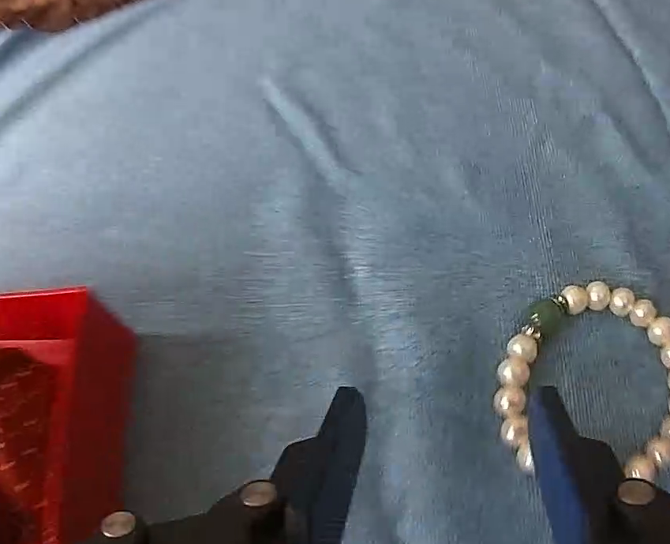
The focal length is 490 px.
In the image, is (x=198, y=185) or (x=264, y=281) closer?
(x=264, y=281)

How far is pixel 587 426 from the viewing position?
0.408 feet

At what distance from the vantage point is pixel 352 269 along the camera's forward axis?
166mm

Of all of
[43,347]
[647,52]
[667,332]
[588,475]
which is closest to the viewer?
[588,475]

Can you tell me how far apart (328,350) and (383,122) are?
101 mm

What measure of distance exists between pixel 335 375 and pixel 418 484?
4.2 centimetres

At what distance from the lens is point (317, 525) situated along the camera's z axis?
74 millimetres

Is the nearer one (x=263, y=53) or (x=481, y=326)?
(x=481, y=326)

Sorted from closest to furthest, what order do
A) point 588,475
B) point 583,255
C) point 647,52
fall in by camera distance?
point 588,475 → point 583,255 → point 647,52

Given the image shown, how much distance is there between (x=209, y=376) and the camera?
0.516 ft

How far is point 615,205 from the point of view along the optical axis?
158 mm

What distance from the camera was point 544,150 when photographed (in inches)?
6.93

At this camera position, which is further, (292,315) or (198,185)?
(198,185)

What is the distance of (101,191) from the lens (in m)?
0.213

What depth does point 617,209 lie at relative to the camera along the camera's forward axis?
0.516 feet

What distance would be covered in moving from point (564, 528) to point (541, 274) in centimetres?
9.9

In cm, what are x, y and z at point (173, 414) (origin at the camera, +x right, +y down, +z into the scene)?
(-5.6, 4.6, 15.3)

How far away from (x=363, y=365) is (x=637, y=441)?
0.088 m

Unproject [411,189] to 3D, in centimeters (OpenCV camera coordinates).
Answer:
(2.8, -3.1, 17.8)

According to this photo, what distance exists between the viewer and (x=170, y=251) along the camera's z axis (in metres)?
0.186

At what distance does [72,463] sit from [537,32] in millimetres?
273

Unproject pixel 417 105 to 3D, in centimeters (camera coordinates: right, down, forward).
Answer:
(3.3, -7.2, 20.0)

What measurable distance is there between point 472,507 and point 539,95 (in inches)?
6.73
